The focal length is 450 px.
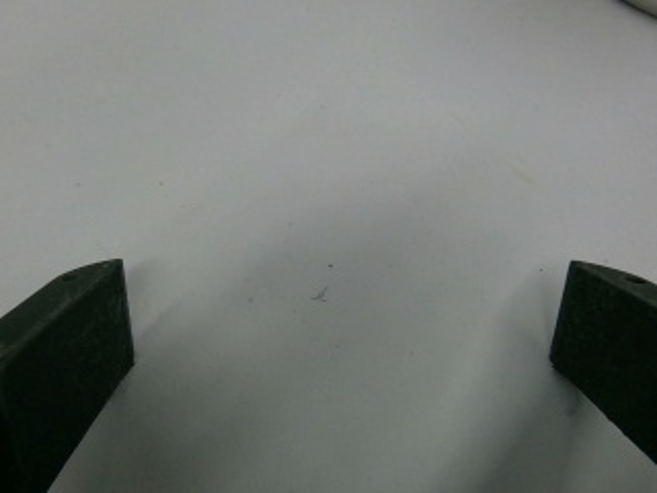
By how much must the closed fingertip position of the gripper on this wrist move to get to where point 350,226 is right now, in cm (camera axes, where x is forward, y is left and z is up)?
(0.0, -0.3, 1.3)

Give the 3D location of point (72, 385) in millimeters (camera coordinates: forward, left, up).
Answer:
(63, 38, -20)

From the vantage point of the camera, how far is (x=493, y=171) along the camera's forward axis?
0.12 meters

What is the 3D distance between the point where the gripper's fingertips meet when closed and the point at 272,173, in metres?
0.03

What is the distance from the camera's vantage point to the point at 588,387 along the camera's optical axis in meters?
0.08

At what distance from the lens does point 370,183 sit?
120 mm

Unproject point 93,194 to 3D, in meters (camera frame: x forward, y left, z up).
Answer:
(0.115, 0.063, 0.014)

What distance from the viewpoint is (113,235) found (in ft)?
0.36

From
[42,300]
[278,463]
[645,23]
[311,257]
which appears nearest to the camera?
[42,300]

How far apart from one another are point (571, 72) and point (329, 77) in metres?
0.07

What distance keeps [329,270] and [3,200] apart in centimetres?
8.8

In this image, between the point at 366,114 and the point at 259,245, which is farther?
the point at 366,114

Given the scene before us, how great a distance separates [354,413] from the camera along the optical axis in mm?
94

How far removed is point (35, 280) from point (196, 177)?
0.05 meters

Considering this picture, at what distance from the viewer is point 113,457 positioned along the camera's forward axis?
3.46 inches

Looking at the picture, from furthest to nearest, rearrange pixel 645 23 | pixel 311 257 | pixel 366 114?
pixel 645 23 → pixel 366 114 → pixel 311 257

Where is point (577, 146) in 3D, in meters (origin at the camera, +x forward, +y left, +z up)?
(0.129, -0.070, 0.028)

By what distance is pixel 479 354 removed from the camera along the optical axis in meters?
0.10

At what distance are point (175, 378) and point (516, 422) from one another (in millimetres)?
73

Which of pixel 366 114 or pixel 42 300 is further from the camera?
pixel 366 114

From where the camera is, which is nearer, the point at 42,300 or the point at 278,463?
the point at 42,300

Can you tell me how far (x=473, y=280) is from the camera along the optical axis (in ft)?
0.36

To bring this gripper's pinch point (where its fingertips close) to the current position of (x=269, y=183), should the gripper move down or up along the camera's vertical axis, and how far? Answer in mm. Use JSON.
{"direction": "up", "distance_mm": 24}

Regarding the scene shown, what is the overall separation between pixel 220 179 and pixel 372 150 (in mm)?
43

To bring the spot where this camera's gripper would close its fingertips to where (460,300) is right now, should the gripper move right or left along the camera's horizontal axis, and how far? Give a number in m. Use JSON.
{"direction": "right", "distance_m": 0.028}

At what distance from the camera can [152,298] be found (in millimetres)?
103
